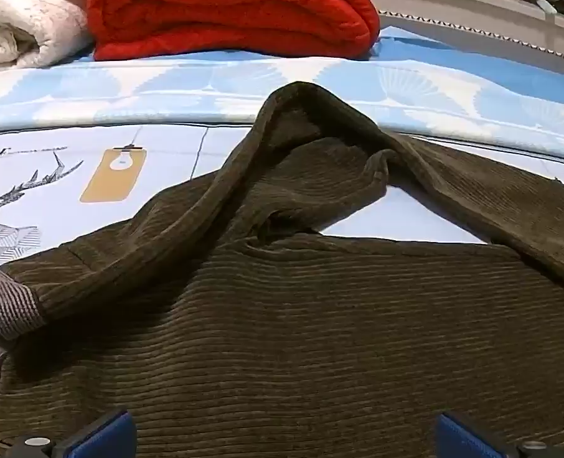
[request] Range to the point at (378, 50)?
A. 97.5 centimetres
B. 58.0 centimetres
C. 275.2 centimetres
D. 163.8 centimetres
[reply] A.
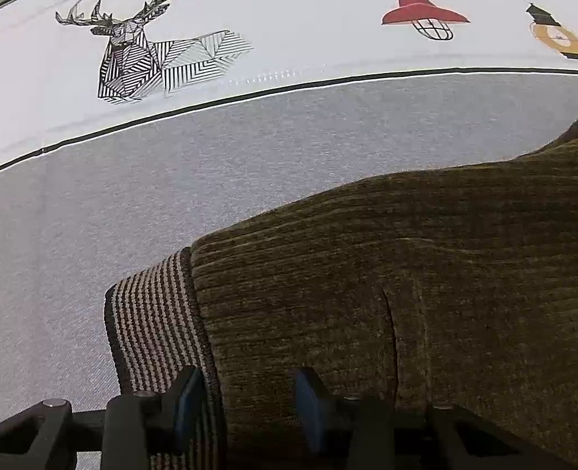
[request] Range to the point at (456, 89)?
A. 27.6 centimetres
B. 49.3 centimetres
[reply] A.
